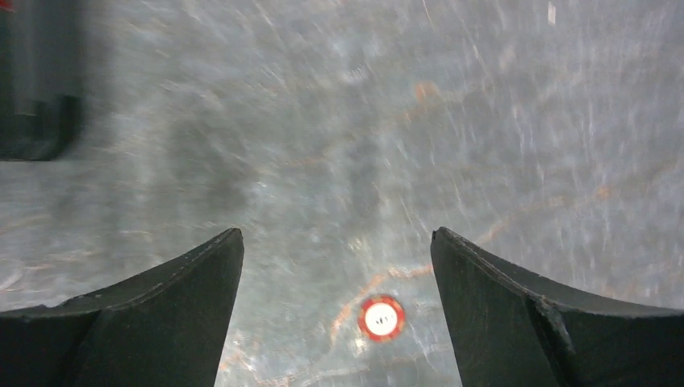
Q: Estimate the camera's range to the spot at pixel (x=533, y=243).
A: approximately 299 millimetres
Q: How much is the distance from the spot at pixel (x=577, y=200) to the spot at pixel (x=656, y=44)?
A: approximately 146 millimetres
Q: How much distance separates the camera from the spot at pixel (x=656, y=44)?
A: approximately 293 millimetres
